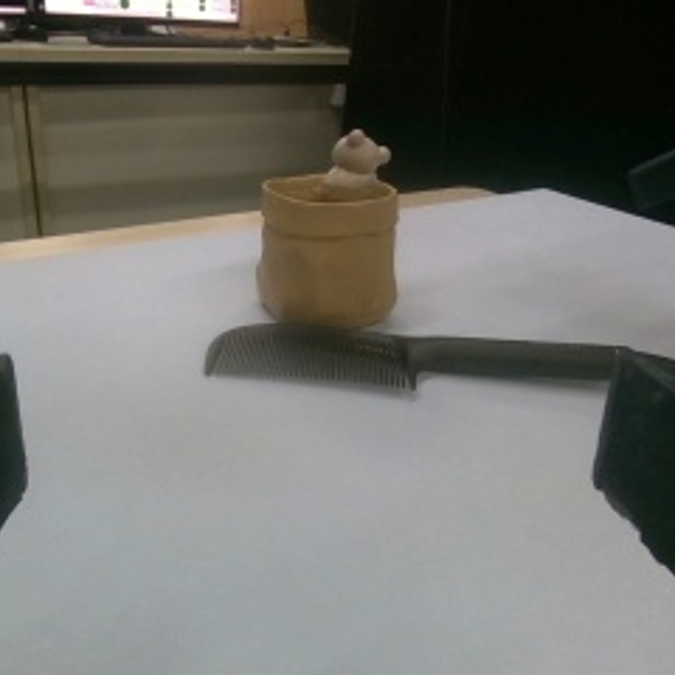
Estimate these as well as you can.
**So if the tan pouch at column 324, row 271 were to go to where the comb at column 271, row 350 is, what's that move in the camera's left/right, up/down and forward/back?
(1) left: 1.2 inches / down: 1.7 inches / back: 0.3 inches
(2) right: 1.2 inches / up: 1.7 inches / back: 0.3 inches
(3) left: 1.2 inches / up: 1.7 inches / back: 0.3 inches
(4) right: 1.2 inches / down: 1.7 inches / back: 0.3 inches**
(1) left: 1.2 inches / down: 1.7 inches / back: 0.3 inches

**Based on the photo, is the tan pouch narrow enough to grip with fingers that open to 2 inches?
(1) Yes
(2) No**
(2) No

